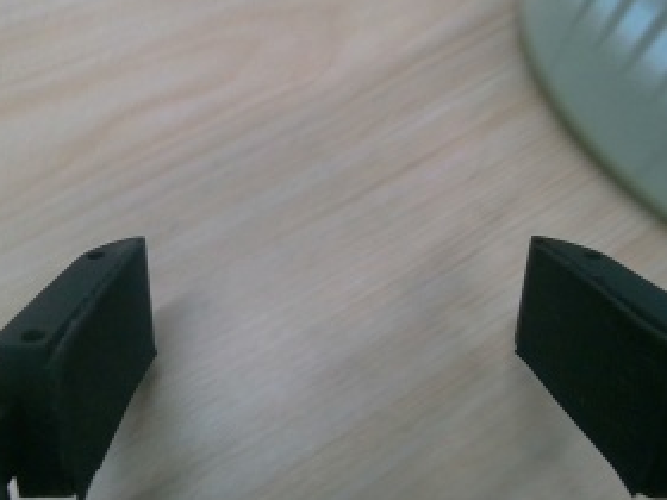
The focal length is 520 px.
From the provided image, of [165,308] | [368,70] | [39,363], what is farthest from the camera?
[368,70]

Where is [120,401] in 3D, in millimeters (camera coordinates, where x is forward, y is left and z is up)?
(77, 33, -23)

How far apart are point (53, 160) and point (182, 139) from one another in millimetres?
33

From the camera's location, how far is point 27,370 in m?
0.058

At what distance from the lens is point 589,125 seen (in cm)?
15.1

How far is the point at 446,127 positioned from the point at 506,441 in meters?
0.083

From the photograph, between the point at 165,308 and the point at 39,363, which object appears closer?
the point at 39,363

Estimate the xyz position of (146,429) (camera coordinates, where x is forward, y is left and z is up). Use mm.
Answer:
(100, 37, -36)

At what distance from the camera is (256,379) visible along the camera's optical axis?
108mm

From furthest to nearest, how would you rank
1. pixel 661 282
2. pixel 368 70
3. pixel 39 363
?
pixel 368 70
pixel 661 282
pixel 39 363

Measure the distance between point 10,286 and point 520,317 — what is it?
11.0cm

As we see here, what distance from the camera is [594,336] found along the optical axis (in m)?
0.080

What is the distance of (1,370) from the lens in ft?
0.191

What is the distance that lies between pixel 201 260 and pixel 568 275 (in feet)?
0.247

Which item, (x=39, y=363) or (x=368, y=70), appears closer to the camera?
(x=39, y=363)

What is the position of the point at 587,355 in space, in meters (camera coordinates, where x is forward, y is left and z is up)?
(0.082, -0.038, -0.016)

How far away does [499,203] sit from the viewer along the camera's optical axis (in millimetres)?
138

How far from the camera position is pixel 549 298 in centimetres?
9.1

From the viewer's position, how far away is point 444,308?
4.80 inches

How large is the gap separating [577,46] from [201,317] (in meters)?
0.127

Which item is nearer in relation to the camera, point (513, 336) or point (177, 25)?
point (513, 336)

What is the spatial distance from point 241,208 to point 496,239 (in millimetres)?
64

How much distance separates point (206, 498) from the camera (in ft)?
0.316
